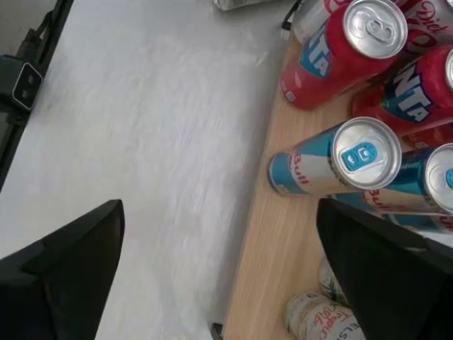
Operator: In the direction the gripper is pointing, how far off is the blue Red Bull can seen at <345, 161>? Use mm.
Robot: about 105 millimeters
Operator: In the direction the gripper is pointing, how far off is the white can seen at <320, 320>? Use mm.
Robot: about 105 millimeters
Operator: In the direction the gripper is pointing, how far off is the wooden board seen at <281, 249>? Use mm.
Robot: about 183 millimeters
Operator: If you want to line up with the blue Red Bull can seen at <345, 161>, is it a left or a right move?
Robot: right
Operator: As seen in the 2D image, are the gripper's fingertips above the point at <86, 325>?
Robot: yes
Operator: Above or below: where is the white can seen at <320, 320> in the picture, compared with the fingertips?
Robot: below
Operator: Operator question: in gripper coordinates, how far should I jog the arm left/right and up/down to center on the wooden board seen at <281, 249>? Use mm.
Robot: right: 87 millimeters, down: 141 millimeters
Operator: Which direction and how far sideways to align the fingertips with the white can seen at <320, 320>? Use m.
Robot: right: 0.100 meters
